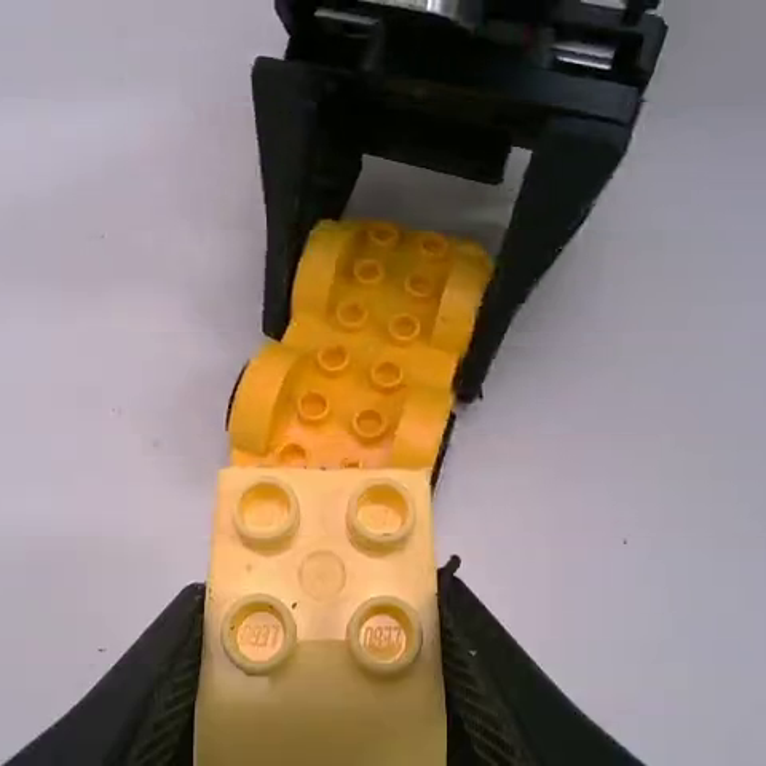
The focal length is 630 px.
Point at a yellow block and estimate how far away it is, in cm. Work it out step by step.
Location: (323, 647)
Opposite edges: (205, 616), (436, 616)
Size in pixels = 436 - 205 = 231 px
True size ≈ 3.1 cm
Distance from the camera = focal length × true size / size in pixels = 630 × 3.1 / 231 = 8.5 cm
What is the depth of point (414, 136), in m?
0.203
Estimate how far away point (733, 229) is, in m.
0.222
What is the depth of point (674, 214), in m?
0.227
